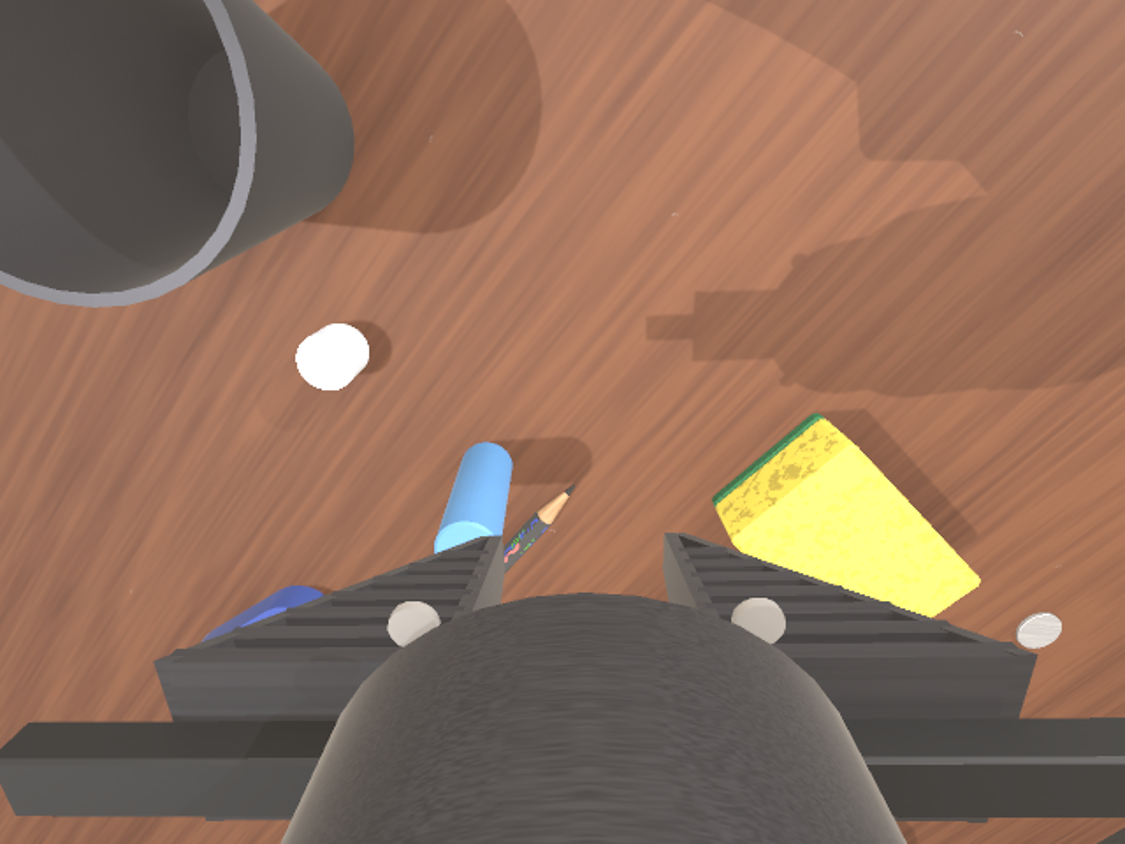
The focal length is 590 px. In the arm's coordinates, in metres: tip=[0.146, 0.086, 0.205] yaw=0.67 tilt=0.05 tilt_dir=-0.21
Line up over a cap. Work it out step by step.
Cap: at (333, 356)
Going straight down, the gripper lands at: (568, 352)
Gap right in the image ≈ -0.088 m
Gap up in the image ≈ 0.008 m
Image right, in the arm's axes = (cos(yaw), sin(yaw)) = (cos(0.67), sin(0.67)) = (0.784, 0.621)
Image up, in the arm's axes = (-sin(yaw), cos(yaw)) = (-0.621, 0.784)
Move = gap right × image right + gap up × image up = -0.088 × (0.784, 0.621) + 0.008 × (-0.621, 0.784) = (-0.074, -0.048) m
Target = tip + move = (0.146, 0.086) + (-0.074, -0.048) = (0.072, 0.038) m
Length of the move = √((-0.074)² + (-0.048)²) = 0.088 m
Already lined up (within 0.02 m)? 0.088 ≥ 0.02, so no
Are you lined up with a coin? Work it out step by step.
Coin: at (1037, 630)
Going straight down, the gripper lands at: (568, 352)
Gap right in the image ≈ 0.230 m
Gap up in the image ≈ -0.151 m
Image right, in the arm's axes = (cos(yaw), sin(yaw)) = (cos(0.67), sin(0.67)) = (0.784, 0.621)
Image up, in the arm's axes = (-sin(yaw), cos(yaw)) = (-0.621, 0.784)
Move = gap right × image right + gap up × image up = 0.230 × (0.784, 0.621) + (-0.151) × (-0.621, 0.784) = (0.274, 0.024) m
Target = tip + move = (0.146, 0.086) + (0.274, 0.024) = (0.420, 0.110) m
Length of the move = √(0.274² + 0.024²) = 0.275 m
Lined up (within 0.02 m)? 0.275 ≥ 0.02, so no
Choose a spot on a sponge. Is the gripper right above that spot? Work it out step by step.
Sponge: at (841, 523)
Going straight down, the gripper lands at: (568, 352)
Gap right in the image ≈ 0.104 m
Gap up in the image ≈ -0.062 m
Image right, in the arm's axes = (cos(yaw), sin(yaw)) = (cos(0.67), sin(0.67)) = (0.784, 0.621)
Image up, in the arm's axes = (-sin(yaw), cos(yaw)) = (-0.621, 0.784)
Move = gap right × image right + gap up × image up = 0.104 × (0.784, 0.621) + (-0.062) × (-0.621, 0.784) = (0.120, 0.016) m
Target = tip + move = (0.146, 0.086) + (0.120, 0.016) = (0.266, 0.102) m
Length of the move = √(0.120² + 0.016²) = 0.121 m
Lined up (within 0.02 m)? 0.121 ≥ 0.02, so no
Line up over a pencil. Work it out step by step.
Pencil: at (533, 530)
Going straight down, the gripper lands at: (568, 352)
Gap right in the image ≈ -0.018 m
Gap up in the image ≈ -0.078 m
Image right, in the arm's axes = (cos(yaw), sin(yaw)) = (cos(0.67), sin(0.67)) = (0.784, 0.621)
Image up, in the arm's axes = (-sin(yaw), cos(yaw)) = (-0.621, 0.784)
Move = gap right × image right + gap up × image up = -0.018 × (0.784, 0.621) + (-0.078) × (-0.621, 0.784) = (0.034, -0.072) m
Target = tip + move = (0.146, 0.086) + (0.034, -0.072) = (0.180, 0.014) m
Length of the move = √(0.034² + (-0.072)²) = 0.080 m
Already lined up (within 0.02 m)? 0.080 ≥ 0.02, so no
